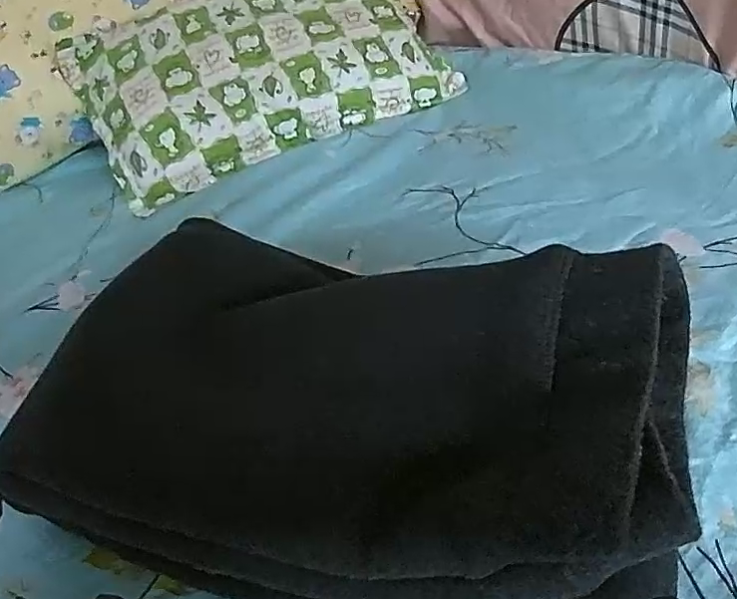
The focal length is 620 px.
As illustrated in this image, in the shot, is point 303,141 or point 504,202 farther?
point 303,141

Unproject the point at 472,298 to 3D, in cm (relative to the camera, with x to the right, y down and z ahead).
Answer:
(3.1, -0.1, 18.6)

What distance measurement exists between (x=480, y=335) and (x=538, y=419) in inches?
1.29

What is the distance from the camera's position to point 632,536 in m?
0.13

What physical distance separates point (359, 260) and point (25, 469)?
8.90 inches

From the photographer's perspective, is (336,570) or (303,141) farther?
(303,141)

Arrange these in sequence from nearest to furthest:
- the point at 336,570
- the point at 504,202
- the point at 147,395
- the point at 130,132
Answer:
the point at 336,570
the point at 147,395
the point at 504,202
the point at 130,132

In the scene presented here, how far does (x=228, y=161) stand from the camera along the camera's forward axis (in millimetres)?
545

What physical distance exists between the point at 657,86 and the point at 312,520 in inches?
18.56

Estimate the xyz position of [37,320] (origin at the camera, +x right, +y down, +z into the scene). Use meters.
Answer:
(-0.227, 0.005, 0.380)

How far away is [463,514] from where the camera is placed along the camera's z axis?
14.3 centimetres

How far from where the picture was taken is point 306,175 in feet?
1.61

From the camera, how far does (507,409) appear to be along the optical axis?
0.16 m

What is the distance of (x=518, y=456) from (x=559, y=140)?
38.0cm

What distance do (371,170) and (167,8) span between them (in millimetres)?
290

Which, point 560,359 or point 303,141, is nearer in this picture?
point 560,359

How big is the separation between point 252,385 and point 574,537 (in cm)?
11.2

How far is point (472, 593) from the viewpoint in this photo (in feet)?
0.46

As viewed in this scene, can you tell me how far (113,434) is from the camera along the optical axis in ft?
0.65

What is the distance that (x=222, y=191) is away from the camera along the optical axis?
1.638ft

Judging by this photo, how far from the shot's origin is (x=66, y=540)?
0.22 m

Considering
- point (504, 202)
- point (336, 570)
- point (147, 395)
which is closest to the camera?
point (336, 570)

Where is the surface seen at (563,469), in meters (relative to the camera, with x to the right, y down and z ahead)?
(0.047, 0.040, 0.139)
